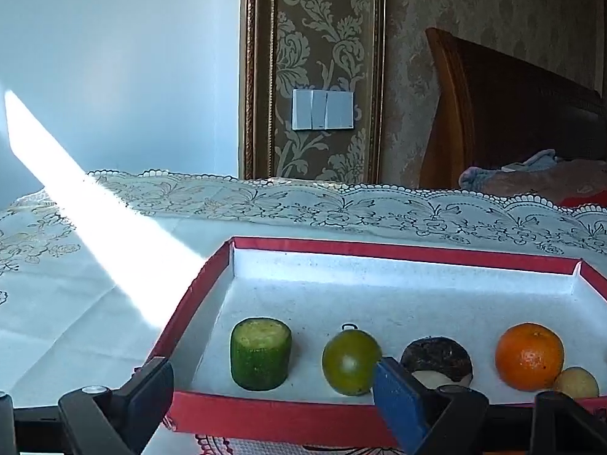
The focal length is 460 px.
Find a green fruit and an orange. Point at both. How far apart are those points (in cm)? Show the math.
Green fruit: at (352, 355), depth ≈ 23.0 cm
Orange: at (529, 355), depth ≈ 22.5 cm
Gap in the image plane ≈ 10.3 cm
Depth gap = 23.0 − 22.5 = 0.5 cm
Total distance = √(gap in the image plane² + depth gap²) = √(10.3² + 0.5²) = 10.3 cm
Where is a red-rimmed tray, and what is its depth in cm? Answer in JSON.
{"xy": [403, 294], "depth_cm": 34.9}
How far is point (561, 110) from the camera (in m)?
1.684
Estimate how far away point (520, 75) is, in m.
1.436
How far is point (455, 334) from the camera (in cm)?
29.5
